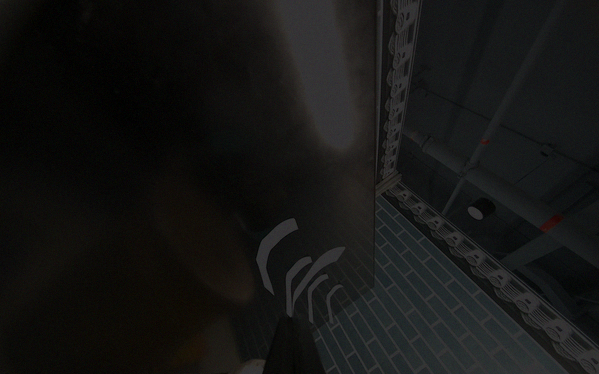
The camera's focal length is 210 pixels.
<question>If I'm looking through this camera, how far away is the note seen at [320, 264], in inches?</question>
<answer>11.5 in</answer>
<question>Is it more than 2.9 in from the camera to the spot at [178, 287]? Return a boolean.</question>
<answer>True</answer>
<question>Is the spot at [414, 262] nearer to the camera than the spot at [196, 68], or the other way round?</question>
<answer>The spot at [196, 68]</answer>
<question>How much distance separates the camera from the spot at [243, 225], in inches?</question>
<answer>6.6 in</answer>
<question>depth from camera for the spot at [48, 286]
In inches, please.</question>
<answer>4.6 in</answer>
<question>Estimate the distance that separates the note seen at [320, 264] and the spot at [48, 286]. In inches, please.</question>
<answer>9.9 in</answer>
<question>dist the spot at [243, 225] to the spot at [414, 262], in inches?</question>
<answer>30.9 in</answer>
